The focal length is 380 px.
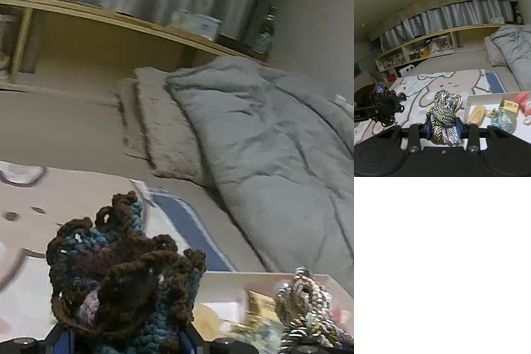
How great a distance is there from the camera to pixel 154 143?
921 mm

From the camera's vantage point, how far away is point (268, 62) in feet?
5.348

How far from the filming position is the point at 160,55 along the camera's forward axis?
146.3 centimetres

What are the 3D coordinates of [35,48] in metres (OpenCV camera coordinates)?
(-0.503, -0.493, 1.282)

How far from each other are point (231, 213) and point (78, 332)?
74.0cm

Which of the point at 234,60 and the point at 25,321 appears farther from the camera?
the point at 234,60

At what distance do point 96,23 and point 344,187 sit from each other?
1.035 meters

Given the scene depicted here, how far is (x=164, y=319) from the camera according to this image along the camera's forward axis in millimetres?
121

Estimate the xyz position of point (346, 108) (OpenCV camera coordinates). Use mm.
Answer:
(505, -217, 1042)

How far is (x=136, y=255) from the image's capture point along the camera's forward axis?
0.128 m

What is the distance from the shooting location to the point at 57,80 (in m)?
1.304

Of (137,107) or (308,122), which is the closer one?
(308,122)

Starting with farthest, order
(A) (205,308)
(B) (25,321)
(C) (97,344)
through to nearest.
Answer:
(A) (205,308), (B) (25,321), (C) (97,344)

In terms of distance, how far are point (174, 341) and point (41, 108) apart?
993 mm

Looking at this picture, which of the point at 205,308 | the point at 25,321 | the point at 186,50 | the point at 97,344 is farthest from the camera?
the point at 186,50

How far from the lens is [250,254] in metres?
0.687

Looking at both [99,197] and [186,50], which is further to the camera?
[186,50]

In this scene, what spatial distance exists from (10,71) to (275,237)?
3.051 ft

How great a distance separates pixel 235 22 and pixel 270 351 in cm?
149.3

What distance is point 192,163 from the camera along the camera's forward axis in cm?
92.4

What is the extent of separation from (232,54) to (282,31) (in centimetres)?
45.4

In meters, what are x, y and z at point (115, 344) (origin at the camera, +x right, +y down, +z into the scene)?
(-0.020, 0.056, 0.117)

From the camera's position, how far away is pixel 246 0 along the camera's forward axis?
1.553 meters
